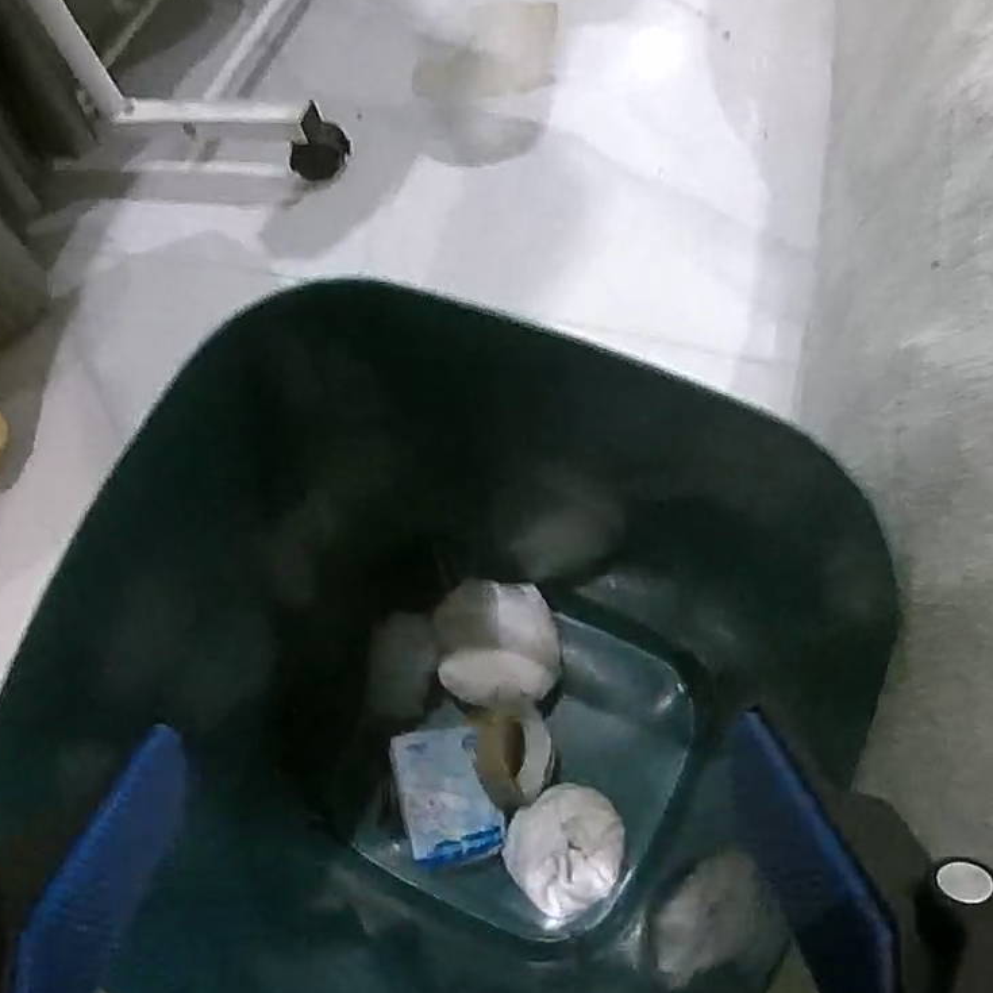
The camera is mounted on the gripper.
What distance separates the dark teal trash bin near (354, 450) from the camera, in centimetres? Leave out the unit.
33.3
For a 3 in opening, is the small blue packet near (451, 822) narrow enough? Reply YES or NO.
YES
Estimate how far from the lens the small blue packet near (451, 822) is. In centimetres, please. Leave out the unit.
43.3
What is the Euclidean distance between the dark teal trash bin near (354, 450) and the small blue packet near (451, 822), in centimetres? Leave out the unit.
22.5
